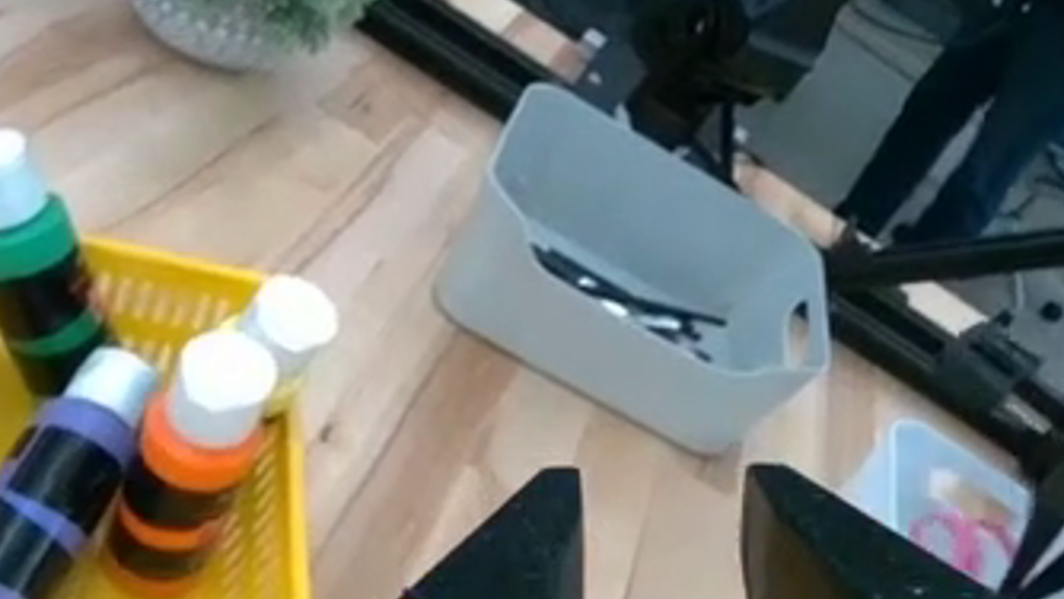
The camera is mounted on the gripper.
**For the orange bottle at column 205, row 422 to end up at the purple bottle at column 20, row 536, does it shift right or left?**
left

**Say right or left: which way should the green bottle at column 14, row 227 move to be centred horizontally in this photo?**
right

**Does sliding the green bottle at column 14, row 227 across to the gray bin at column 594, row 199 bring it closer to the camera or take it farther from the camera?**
farther

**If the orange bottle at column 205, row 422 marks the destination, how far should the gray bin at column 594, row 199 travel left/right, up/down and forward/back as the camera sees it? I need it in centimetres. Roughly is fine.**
left 11 cm, down 11 cm, back 32 cm

